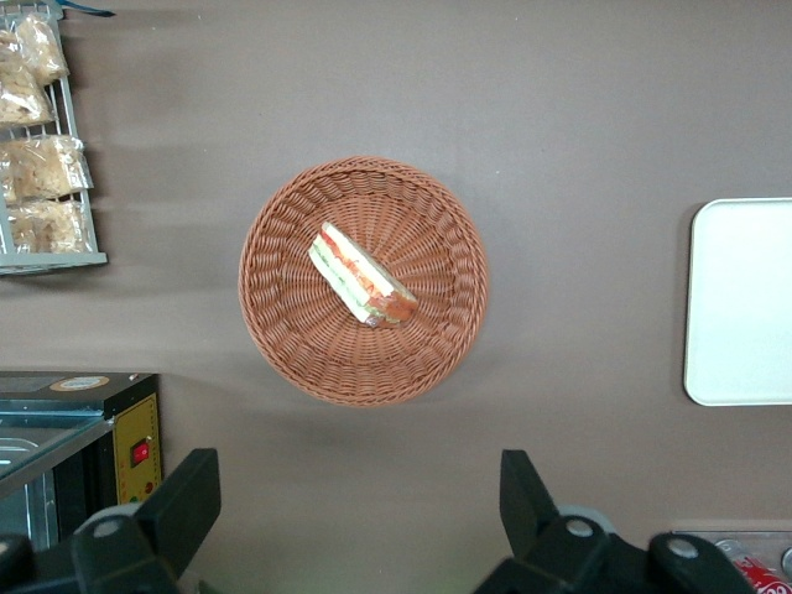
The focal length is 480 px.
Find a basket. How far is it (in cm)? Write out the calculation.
Position in the image: (279, 334)
Endpoints: (269, 201), (457, 362)
Apparent size = √((457 - 269)² + (362 - 201)²) = 248 px
Physical size ≈ 28.8 cm
Depth = focal length × physical size / apparent size = 480 × 28.8 / 248 = 55.7 cm
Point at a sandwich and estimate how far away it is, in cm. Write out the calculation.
Position in the image: (361, 279)
Endpoints: (342, 298), (374, 261)
Apparent size = √((374 - 342)² + (298 - 261)²) = 49 px
Physical size ≈ 5.3 cm
Depth = focal length × physical size / apparent size = 480 × 5.3 / 49 = 51.9 cm
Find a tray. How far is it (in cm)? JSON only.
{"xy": [744, 303], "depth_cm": 61.0}
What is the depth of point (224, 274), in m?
0.617
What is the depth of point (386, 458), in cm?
64.3
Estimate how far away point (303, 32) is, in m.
0.581
